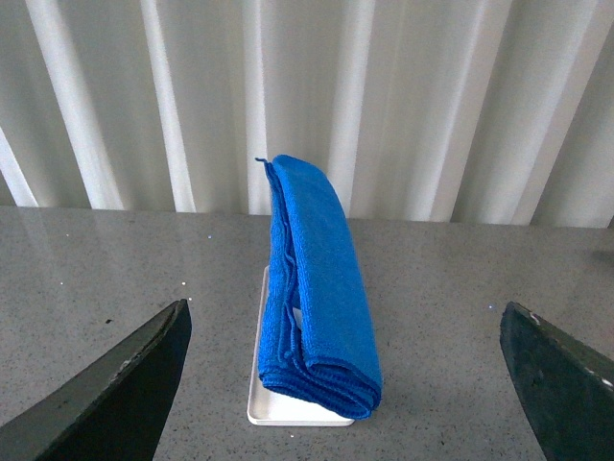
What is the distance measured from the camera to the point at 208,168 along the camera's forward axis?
68.9 cm

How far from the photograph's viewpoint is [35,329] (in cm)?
46.0

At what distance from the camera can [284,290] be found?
1.078 ft

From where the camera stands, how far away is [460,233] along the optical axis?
70.1cm

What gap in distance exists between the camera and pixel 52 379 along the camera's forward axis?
1.317 ft

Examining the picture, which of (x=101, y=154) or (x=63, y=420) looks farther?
(x=101, y=154)

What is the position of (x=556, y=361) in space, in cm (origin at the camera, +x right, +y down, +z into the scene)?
(5.2, 2.6, 7.9)

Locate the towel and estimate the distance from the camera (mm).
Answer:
(320, 279), 332 mm

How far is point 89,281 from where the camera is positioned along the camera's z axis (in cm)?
54.1

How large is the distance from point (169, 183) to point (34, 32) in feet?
0.987

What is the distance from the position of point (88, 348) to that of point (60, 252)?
236 mm

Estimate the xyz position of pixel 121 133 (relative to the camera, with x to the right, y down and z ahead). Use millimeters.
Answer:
(-322, -178, 661)

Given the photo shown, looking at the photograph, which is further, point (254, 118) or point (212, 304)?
point (254, 118)

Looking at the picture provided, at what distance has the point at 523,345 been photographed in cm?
9.0

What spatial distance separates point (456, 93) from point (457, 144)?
0.087 m

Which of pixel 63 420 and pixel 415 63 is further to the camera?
pixel 415 63

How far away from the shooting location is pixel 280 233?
39.5 centimetres

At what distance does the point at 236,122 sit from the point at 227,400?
456 mm
